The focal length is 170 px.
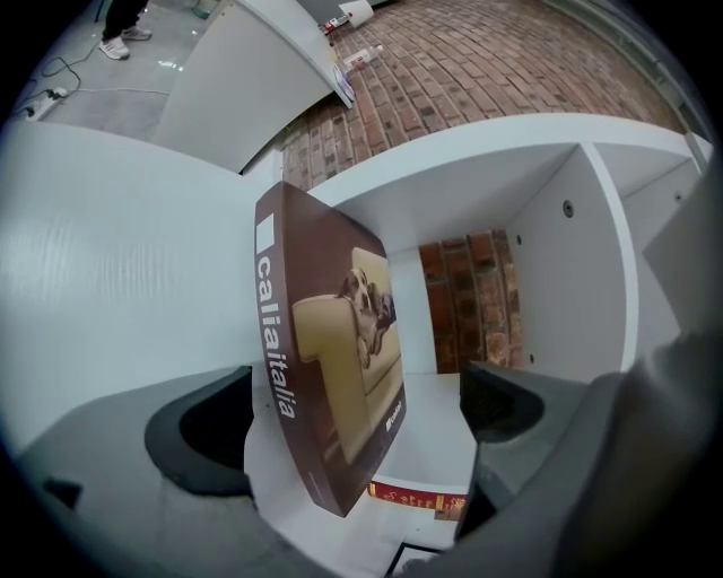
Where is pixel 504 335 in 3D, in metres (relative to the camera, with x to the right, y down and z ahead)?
(0.318, 0.114, 0.307)

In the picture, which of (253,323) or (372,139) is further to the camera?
(372,139)

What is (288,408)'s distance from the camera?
0.081 metres

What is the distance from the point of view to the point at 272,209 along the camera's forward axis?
0.294ft

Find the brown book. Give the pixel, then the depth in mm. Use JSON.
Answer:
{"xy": [328, 338], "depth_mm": 101}

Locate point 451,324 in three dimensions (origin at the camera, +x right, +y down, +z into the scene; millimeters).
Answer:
(206, 91, 361)

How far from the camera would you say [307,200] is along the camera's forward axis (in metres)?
0.106

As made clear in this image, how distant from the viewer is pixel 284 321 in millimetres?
81

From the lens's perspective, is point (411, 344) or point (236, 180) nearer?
point (236, 180)

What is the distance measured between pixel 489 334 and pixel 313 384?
0.397 m

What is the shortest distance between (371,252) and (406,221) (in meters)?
0.056

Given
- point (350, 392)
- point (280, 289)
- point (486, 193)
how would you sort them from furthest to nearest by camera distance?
point (486, 193) > point (350, 392) > point (280, 289)

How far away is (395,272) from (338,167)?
42.3 cm

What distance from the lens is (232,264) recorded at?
95 millimetres

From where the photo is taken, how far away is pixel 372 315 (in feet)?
0.512

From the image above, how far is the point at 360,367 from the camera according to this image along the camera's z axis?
0.413ft

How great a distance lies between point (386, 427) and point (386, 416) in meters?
0.013

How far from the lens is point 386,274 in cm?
21.1
